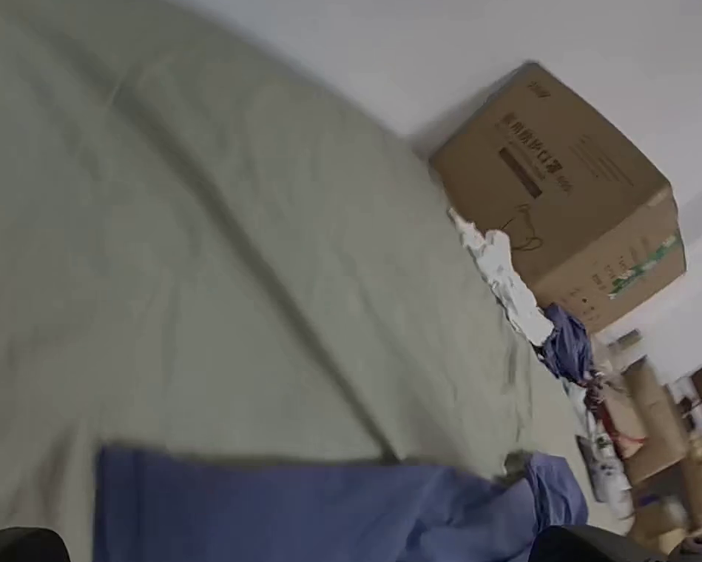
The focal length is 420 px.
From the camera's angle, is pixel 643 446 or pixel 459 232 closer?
pixel 459 232

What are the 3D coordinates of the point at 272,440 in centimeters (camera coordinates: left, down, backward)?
(5.2, 10.7, -26.5)

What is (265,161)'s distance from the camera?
0.51 meters

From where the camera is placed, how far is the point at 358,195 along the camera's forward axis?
0.66 m

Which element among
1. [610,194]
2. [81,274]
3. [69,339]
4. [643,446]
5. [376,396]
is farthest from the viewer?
[643,446]

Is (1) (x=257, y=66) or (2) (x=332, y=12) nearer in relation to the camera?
(1) (x=257, y=66)

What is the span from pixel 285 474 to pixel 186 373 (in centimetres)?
9.1

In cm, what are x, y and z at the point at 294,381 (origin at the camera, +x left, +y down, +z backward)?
(4.3, 7.7, -31.4)

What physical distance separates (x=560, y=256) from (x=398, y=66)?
26.20 inches

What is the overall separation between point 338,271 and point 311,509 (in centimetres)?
27.5

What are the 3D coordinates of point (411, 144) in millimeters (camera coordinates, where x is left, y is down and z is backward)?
(-200, -441, -1312)

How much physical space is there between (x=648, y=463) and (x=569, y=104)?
1512 millimetres

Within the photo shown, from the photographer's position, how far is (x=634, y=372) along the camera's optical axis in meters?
1.66

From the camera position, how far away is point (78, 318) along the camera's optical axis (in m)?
0.21

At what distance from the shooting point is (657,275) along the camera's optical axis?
106.3 centimetres

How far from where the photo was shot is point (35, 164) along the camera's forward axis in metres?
0.26

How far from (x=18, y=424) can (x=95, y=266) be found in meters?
0.12

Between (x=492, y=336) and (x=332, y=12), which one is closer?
(x=492, y=336)

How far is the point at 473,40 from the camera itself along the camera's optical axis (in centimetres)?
107.2

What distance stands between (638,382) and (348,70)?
1762mm

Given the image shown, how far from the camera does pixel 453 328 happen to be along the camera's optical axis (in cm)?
61.3

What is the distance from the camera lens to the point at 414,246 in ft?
2.29

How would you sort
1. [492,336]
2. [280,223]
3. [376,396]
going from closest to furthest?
[376,396] → [280,223] → [492,336]
